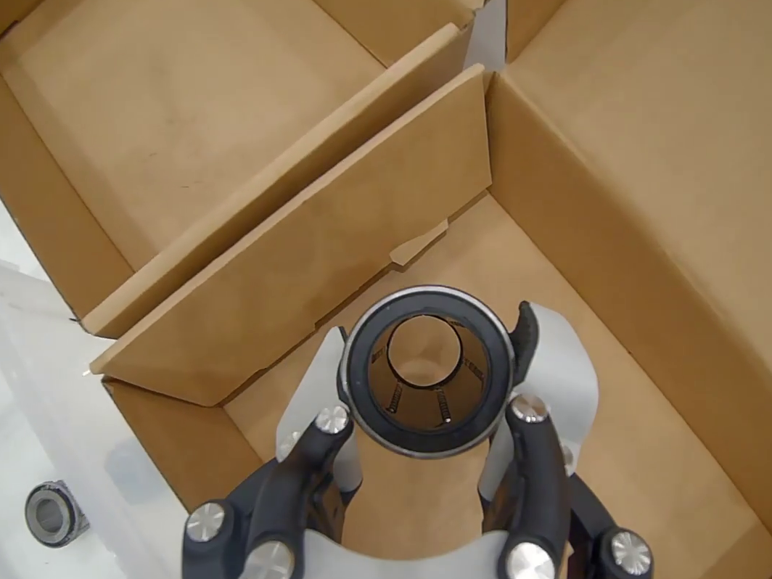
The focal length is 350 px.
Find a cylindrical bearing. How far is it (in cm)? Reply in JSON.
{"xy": [425, 412], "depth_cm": 10.9}
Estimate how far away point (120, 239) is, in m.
0.205
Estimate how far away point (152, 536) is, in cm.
19.3
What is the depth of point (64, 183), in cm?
20.3
